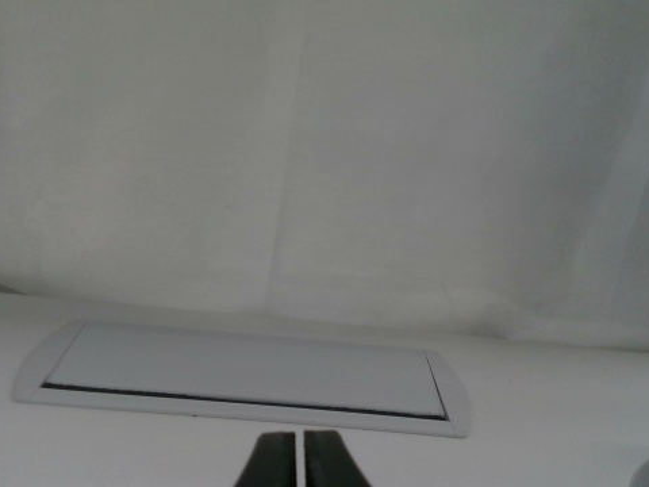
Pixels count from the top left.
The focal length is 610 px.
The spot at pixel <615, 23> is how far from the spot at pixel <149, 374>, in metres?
About 0.454 m.
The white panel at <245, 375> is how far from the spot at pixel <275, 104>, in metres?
About 0.221 m.
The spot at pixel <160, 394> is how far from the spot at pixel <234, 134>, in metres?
About 0.217 m.
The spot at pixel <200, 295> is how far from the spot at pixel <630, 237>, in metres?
About 0.401 m.
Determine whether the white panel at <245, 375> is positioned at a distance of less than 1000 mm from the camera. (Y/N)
Y
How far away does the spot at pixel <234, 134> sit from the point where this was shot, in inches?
Somewhere near 20.3 in.
